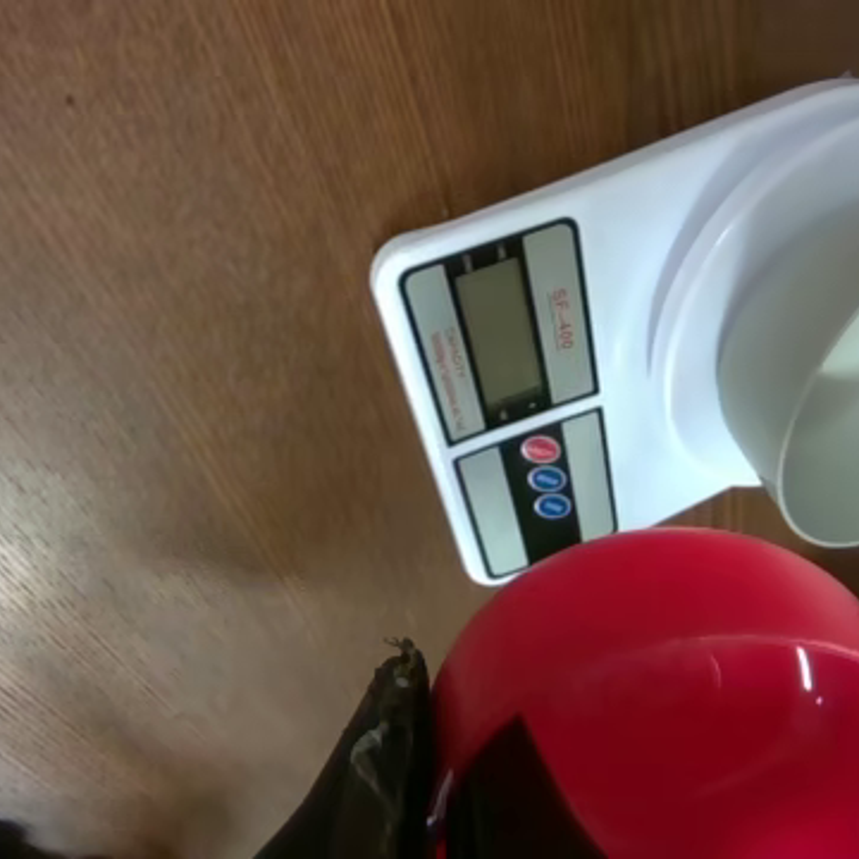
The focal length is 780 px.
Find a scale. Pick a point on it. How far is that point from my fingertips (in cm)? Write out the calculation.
Where the fingertips would meet: pixel (448, 705), depth ≈ 9.5 cm
Scale: pixel (728, 309), depth ≈ 24.8 cm
Forward = object depth - fingertip depth = 24.8 - 9.5 = 15.3 cm
Right of the fingertips ≈ 8.8 cm
Down from the fingertips ≈ -7.3 cm
Distance = √(forward² + right² + down²) = √(15.3² + 8.8² + (-7.3)²) = 19.1 cm
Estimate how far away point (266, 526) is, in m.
0.273
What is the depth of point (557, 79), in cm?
22.6
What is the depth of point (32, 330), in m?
0.207
